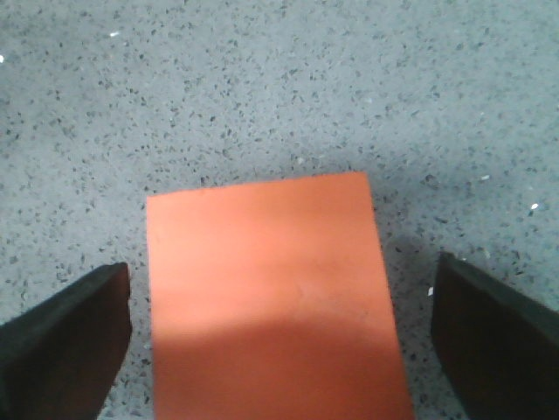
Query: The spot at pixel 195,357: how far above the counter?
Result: Approx. 2.4 inches
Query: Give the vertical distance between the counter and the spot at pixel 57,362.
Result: Approx. 3.6 inches
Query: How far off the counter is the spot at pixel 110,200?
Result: Approx. 0.0 inches
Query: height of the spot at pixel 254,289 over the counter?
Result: Approx. 2.4 inches
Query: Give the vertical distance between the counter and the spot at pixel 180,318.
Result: Approx. 2.4 inches
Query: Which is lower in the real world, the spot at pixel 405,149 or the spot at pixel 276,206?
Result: The spot at pixel 405,149
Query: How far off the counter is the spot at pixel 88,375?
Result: Approx. 3.1 inches
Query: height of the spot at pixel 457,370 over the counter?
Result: Approx. 2.8 inches
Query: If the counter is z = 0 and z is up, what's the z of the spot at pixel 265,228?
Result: Approx. 2.4 inches
